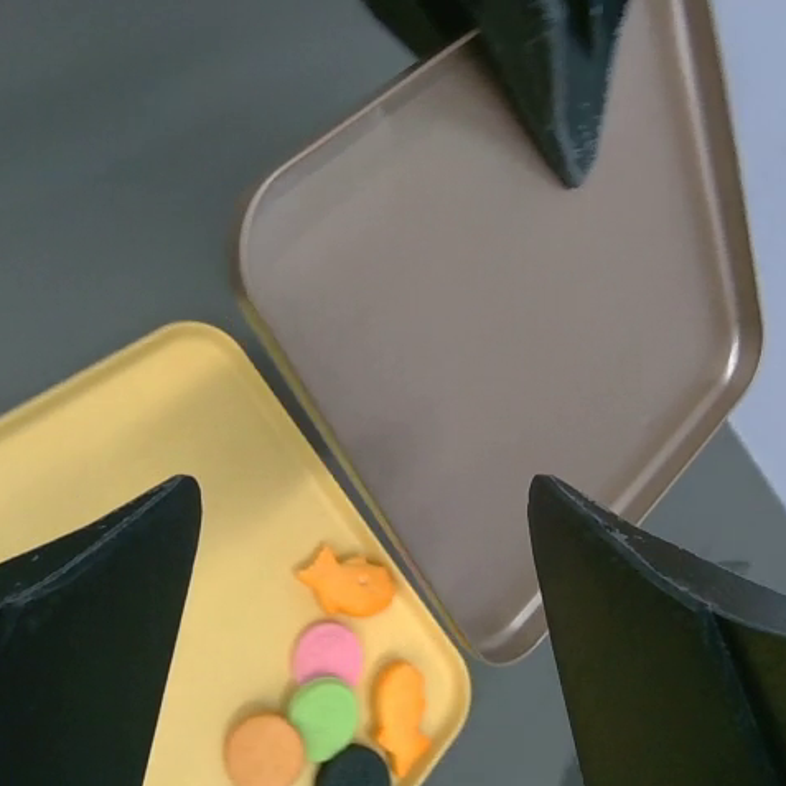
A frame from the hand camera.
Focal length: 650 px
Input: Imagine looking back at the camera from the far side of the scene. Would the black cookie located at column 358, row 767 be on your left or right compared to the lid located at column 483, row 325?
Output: right
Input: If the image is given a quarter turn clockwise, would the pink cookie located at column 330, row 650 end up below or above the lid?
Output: above
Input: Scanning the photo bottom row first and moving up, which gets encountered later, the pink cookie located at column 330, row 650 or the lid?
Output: the lid
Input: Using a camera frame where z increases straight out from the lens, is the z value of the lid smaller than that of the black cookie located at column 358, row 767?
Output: yes
